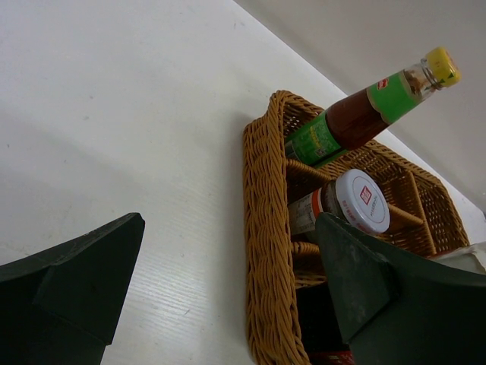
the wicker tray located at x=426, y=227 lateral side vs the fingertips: Right.
